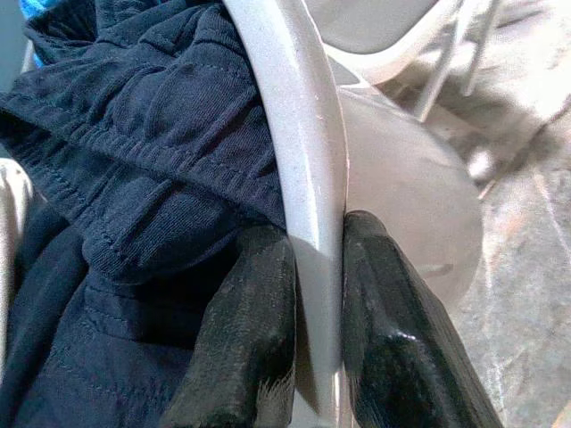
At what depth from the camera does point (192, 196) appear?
0.091 meters

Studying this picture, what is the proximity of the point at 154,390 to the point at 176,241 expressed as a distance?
4.4 cm

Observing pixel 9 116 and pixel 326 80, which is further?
pixel 9 116

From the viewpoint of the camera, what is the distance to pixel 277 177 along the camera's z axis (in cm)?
9.3

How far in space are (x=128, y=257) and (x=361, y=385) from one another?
0.061 metres

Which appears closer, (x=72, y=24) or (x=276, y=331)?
(x=276, y=331)

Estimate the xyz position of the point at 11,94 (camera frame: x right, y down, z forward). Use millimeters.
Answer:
(-86, -36, 112)

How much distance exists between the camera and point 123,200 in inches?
3.72

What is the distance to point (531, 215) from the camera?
0.737 m

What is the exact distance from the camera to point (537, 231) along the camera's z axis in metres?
0.724

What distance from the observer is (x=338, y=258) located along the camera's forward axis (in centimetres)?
8.3

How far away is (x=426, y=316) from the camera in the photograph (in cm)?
6.1

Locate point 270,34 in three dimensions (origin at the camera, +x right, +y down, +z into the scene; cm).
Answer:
(-0.4, -4.2, 8.6)

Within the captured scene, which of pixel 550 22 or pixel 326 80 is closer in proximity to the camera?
pixel 326 80

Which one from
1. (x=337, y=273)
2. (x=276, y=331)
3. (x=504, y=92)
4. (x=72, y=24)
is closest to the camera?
(x=276, y=331)

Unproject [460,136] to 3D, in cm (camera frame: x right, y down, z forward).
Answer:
(40.3, -17.3, 83.5)

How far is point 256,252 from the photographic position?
8.0 centimetres

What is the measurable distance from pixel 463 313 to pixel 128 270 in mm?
729

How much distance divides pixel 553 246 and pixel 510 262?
8.9 cm

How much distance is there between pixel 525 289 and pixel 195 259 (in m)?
0.774

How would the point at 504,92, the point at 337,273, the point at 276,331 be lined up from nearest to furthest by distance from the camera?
the point at 276,331, the point at 337,273, the point at 504,92

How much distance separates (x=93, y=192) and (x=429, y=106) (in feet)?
1.940

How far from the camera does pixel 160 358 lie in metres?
0.102
